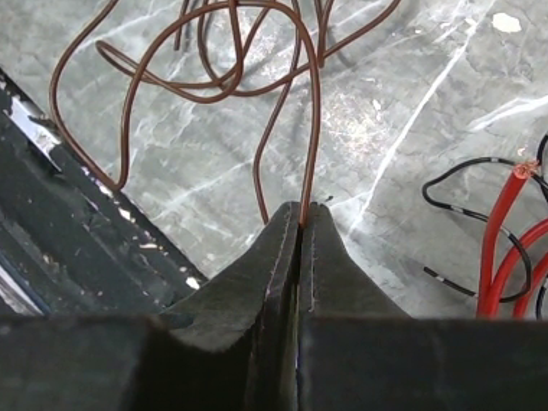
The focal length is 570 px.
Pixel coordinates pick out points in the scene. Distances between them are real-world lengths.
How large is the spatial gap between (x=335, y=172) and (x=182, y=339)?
0.150 metres

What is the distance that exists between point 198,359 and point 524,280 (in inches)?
5.74

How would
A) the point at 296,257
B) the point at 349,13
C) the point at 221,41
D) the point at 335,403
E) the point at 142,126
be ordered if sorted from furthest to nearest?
the point at 142,126, the point at 221,41, the point at 349,13, the point at 296,257, the point at 335,403

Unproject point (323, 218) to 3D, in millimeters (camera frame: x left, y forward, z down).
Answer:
(-12, 132, 3)

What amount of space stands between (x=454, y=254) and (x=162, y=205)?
0.109 metres

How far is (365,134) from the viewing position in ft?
0.593

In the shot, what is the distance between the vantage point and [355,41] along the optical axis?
0.177 meters

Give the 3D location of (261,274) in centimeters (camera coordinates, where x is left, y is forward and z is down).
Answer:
(0.2, 9.8, 1.1)

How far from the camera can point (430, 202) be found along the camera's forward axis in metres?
0.175

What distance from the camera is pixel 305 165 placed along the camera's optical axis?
192mm

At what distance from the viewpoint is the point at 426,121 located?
17.2cm

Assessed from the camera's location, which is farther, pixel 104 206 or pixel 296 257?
pixel 104 206

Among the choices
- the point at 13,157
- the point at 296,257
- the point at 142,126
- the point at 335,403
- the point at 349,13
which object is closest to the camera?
the point at 335,403

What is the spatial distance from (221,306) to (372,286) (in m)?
0.024

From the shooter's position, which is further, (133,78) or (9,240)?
(9,240)

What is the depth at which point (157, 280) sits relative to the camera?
8.85 inches

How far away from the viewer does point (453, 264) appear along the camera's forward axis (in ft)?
0.578

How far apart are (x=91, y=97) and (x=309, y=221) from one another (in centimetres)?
13.3

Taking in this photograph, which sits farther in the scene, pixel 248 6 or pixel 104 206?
pixel 104 206

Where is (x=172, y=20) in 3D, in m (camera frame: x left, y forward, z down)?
(0.037, 0.204, -0.067)

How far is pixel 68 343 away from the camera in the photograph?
35 mm

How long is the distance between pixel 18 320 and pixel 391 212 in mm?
155

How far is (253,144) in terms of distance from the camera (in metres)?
0.199
